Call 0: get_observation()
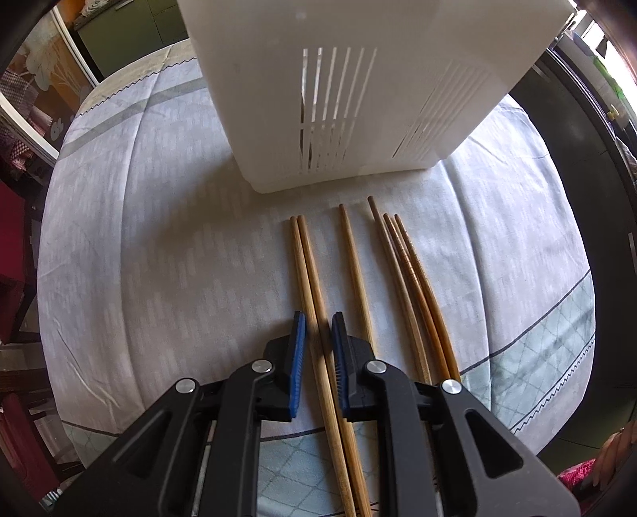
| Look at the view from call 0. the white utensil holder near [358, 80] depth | 6.7 cm |
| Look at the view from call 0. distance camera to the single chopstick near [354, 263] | 13.5 cm |
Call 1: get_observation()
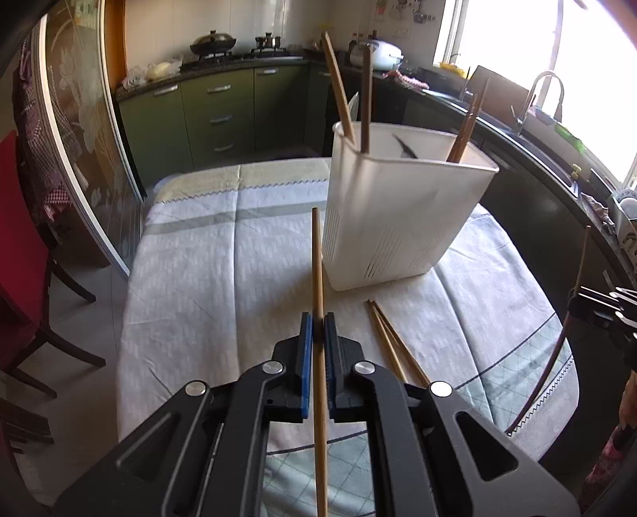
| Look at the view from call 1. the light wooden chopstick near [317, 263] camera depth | 14.8 cm |
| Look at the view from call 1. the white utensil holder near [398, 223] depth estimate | 18.6 cm |
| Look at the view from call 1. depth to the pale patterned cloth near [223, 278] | 25.6 cm |
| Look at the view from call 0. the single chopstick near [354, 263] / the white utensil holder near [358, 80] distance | 9.4 cm |
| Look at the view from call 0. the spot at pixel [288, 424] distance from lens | 11.6 cm |
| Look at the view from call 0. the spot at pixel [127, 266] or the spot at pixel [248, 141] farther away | the spot at pixel [127, 266] |
